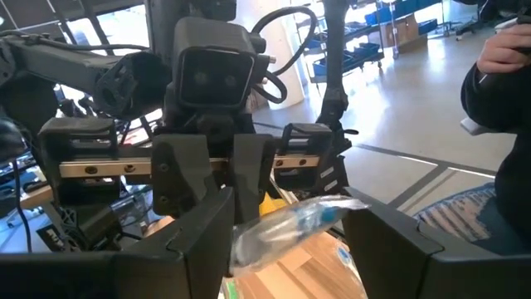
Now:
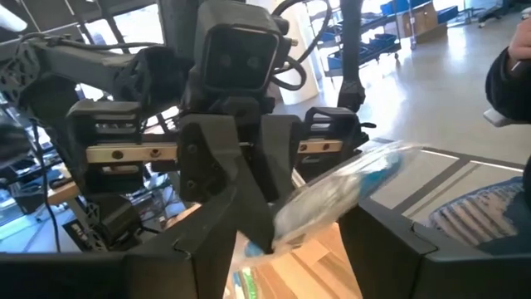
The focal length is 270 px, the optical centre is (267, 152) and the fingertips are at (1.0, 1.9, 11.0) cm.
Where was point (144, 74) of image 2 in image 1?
[128, 78]
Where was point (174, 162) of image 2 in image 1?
[149, 176]
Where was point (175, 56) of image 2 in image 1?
[161, 62]
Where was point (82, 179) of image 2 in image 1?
[55, 191]
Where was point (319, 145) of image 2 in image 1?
[295, 161]
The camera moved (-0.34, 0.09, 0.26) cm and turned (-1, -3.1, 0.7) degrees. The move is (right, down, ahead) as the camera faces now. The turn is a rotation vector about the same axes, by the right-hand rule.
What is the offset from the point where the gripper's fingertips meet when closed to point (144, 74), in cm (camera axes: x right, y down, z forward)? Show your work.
In image 1: (128, 78)
Lens distortion: small
With the camera's turn undone = (128, 78) rotated by (1, 3.1, -0.7) degrees = (144, 76)
Disparity in y = 76 - 74 = 2 px, too small to triangulate
Estimated depth ≈ 24.3 cm
Right of the camera = (x - centre x) * depth / focal length = (144 - 267) * 24.3 / 270 = -11.1 cm
Down from the camera = (y - centre y) * depth / focal length = (74 - 152) * 24.3 / 270 = -7.0 cm
Offset = (right, down, depth) - fingertips = (-11.1, -7.0, 24.3) - (1.0, 1.9, 11.0) = (-12.1, -8.9, 13.3) cm
Between the fingers? no
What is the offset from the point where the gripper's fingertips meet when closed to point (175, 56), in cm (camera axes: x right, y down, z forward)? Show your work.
In image 1: (161, 62)
Lens distortion: small
With the camera's turn undone = (161, 62) rotated by (1, 3.1, -0.7) degrees = (176, 60)
Disparity in y = 60 - 56 = 4 px, too small to triangulate
Estimated depth ≈ 23.3 cm
Right of the camera = (x - centre x) * depth / focal length = (175 - 267) * 23.3 / 270 = -7.9 cm
Down from the camera = (y - centre y) * depth / focal length = (56 - 152) * 23.3 / 270 = -8.3 cm
Offset = (right, down, depth) - fingertips = (-7.9, -8.3, 23.3) - (1.0, 1.9, 11.0) = (-8.9, -10.2, 12.3) cm
Between the fingers? no
